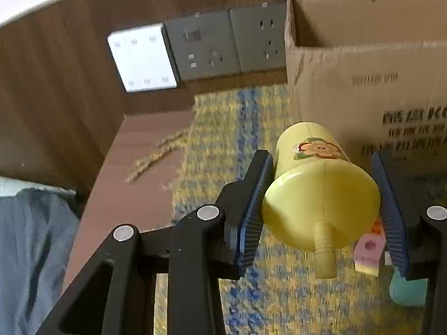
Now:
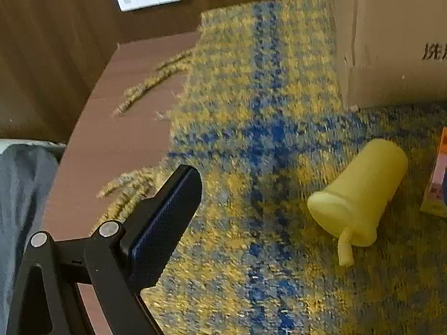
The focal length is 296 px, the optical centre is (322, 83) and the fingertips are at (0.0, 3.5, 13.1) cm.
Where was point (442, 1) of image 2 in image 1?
[371, 115]
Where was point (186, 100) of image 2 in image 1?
[184, 177]
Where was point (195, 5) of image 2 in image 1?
[188, 89]
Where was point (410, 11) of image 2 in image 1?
[344, 125]
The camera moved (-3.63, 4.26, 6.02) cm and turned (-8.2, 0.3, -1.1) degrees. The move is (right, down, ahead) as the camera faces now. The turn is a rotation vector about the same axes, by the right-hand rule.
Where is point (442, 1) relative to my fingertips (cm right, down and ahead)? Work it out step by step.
Same point in image 1: (371, 115)
Lens distortion: too large to triangulate
Depth by eye ≈ 16.1 cm
Right of the camera ≈ 7.2 cm
Down from the camera ≈ -4.9 cm
From the fingertips = (right, down, depth) - fingertips = (7.2, -4.9, 16.1) - (0.0, 3.5, 13.1) = (7.2, -8.4, 3.0) cm
Between the fingers? no
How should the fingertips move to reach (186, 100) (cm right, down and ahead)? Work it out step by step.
Same point in image 1: (184, 177)
Lens distortion: too large to triangulate
Depth by eye ≈ 23.4 cm
Right of the camera ≈ -11.6 cm
Down from the camera ≈ 1.5 cm
From the fingertips = (right, down, depth) - fingertips = (-11.6, 1.5, 23.4) - (0.0, 3.5, 13.1) = (-11.6, -2.0, 10.3) cm
Between the fingers? no
